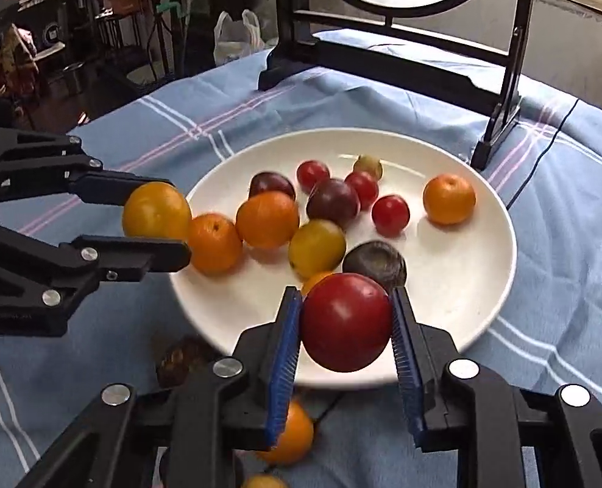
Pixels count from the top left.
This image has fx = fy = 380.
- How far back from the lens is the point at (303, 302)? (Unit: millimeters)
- Roughly 124 millimeters from the viewpoint.
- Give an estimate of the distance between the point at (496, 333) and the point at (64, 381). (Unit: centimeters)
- About 30.4 centimeters.
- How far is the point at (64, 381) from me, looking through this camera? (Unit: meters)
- 0.217 meters, roughly.
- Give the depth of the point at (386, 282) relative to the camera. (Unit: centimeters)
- Its depth is about 23.3 centimeters.
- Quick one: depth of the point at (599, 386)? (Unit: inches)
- 7.1 inches from the camera.
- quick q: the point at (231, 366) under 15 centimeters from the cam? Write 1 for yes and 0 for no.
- 1
